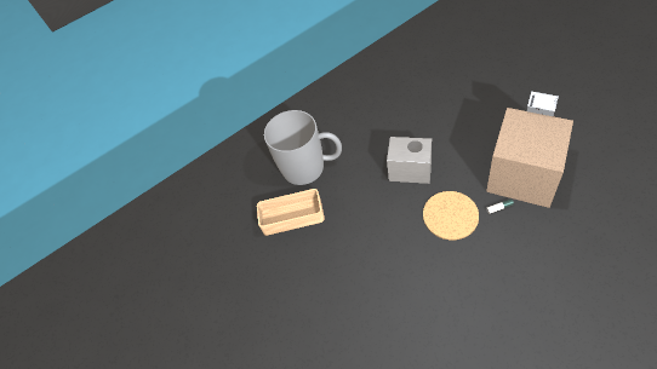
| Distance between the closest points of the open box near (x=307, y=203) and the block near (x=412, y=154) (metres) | 0.127 |
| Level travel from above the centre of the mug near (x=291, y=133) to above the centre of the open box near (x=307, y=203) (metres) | 0.105 |
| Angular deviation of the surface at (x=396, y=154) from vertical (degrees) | 89 |
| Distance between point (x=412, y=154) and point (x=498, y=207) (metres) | 0.165 |
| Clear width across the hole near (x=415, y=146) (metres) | 0.026 |
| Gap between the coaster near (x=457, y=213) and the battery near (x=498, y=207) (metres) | 0.014 |
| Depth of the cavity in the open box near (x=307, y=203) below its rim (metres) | 0.028 |
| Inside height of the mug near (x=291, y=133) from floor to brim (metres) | 0.106 |
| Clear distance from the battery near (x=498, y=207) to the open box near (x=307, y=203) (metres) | 0.274 |
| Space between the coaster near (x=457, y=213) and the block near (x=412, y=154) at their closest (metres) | 0.026 |
